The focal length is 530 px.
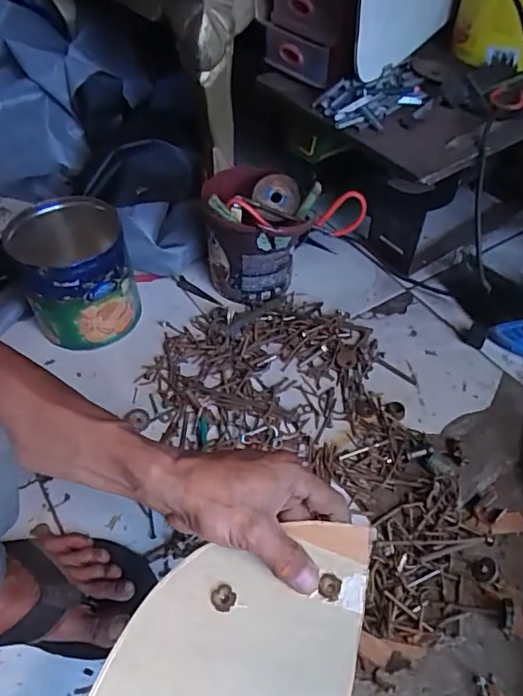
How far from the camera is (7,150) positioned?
2.910 feet

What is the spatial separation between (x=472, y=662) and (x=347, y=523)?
281 mm

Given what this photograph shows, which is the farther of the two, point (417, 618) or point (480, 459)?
point (480, 459)

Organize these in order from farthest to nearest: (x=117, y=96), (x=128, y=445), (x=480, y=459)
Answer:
1. (x=117, y=96)
2. (x=480, y=459)
3. (x=128, y=445)

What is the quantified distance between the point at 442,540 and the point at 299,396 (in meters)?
0.242

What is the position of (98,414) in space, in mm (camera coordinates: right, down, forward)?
(-115, 48, 374)

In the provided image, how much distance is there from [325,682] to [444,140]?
2.020ft

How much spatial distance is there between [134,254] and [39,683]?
1.869 feet

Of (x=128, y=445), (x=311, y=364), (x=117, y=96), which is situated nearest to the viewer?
(x=128, y=445)

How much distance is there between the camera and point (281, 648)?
34.2cm

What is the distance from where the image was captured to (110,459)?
357mm

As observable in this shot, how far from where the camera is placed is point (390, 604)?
547 millimetres

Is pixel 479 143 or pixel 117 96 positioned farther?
pixel 117 96

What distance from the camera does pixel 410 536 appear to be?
1.897ft

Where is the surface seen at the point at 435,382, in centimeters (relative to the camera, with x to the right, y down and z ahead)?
(24.0, 5.0, 73.0)

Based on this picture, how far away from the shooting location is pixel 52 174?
900mm

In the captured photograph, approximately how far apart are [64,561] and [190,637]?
0.772 feet

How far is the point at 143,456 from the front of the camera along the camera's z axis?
356mm

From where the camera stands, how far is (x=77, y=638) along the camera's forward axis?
0.500 metres

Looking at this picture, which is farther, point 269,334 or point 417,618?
point 269,334

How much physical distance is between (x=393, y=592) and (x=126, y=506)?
0.305 metres

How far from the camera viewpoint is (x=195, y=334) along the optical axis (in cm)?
76.6

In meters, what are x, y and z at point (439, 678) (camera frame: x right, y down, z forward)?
(0.174, 0.324, 0.513)
